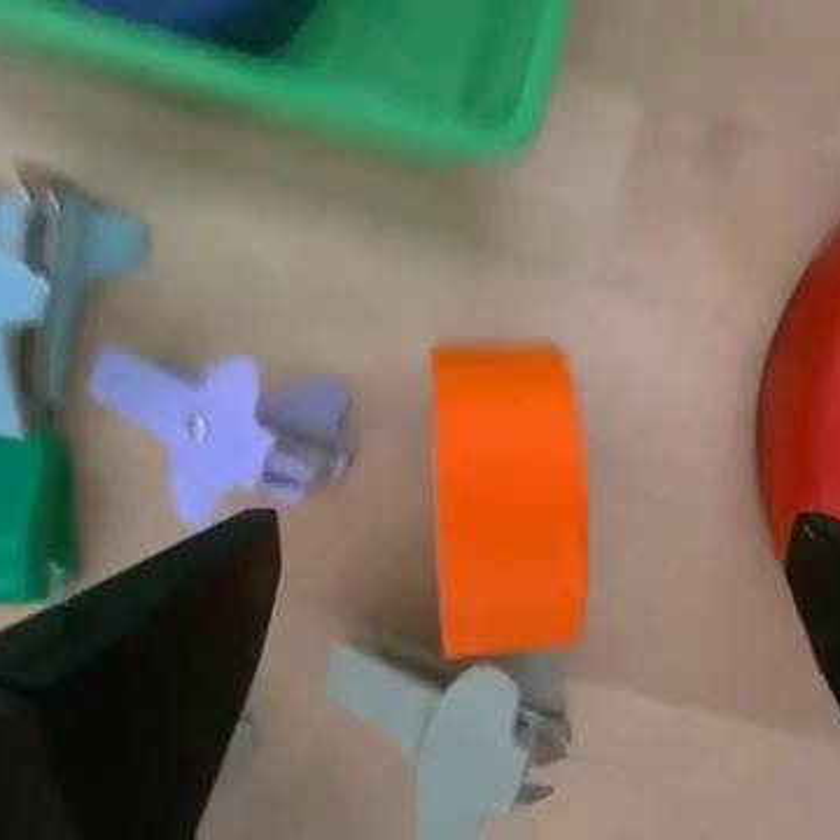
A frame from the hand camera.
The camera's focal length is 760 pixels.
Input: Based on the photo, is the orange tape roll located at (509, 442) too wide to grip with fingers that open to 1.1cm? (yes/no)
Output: yes
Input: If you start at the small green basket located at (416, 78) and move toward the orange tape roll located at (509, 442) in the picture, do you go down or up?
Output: down
